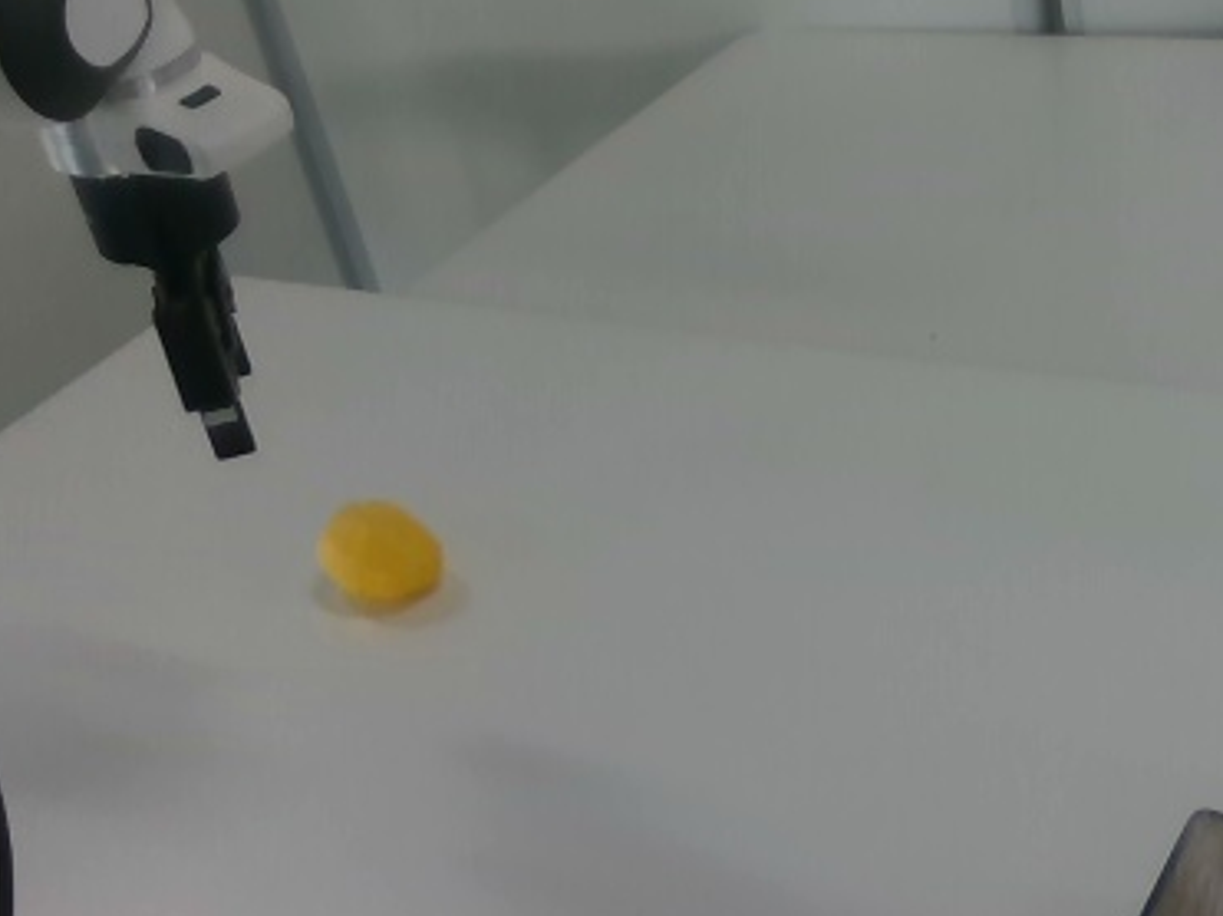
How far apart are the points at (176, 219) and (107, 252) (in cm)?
4.6
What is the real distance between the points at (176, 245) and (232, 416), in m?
0.10
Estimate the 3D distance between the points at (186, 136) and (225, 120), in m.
0.02
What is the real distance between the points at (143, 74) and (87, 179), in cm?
8.2
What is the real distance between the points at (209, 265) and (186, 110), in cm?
12.9
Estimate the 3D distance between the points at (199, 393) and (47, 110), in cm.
19.7
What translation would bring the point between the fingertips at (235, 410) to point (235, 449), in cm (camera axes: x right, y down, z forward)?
1.5, 2.3, -4.8
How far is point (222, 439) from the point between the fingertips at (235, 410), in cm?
5.8
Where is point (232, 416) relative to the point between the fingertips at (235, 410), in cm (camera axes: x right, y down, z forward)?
1.7, 0.5, -6.0
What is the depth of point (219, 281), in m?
1.08
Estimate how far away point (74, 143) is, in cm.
100.7
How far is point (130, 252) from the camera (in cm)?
104.8
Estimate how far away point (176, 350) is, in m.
1.04
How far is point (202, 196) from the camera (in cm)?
104.9
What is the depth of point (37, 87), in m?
0.90
